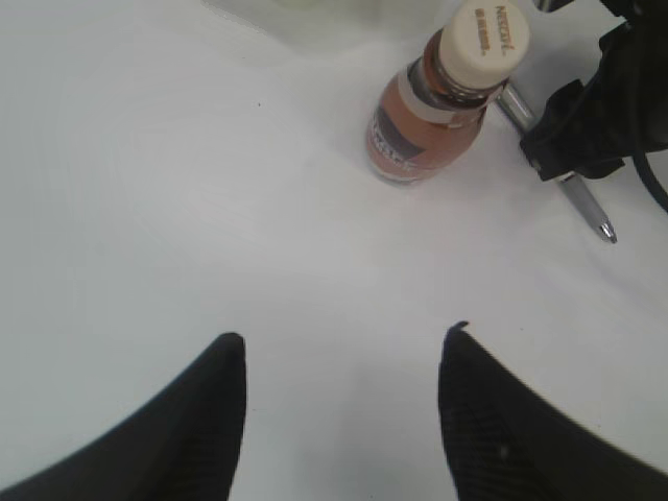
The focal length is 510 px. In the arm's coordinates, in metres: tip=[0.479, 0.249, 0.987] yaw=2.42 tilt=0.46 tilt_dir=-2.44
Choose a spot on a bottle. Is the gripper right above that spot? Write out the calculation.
Bottle: at (430, 112)
Going straight down, the gripper lands at: (315, 309)
Gap right in the image ≈ 0.050 m
Gap up in the image ≈ 0.100 m
Image right, in the arm's axes = (cos(yaw), sin(yaw)) = (cos(2.42), sin(2.42)) = (-0.751, 0.661)
Image up, in the arm's axes = (-sin(yaw), cos(yaw)) = (-0.661, -0.751)
Move = gap right × image right + gap up × image up = 0.050 × (-0.751, 0.661) + 0.100 × (-0.661, -0.751) = (-0.104, -0.042) m
New position = tip + move = (0.479, 0.249) + (-0.104, -0.042) = (0.375, 0.207) m
Distance to move = √((-0.104)² + (-0.042)²) = 0.112 m
Lined up (within 0.02 m)? 0.112 ≥ 0.02, so no
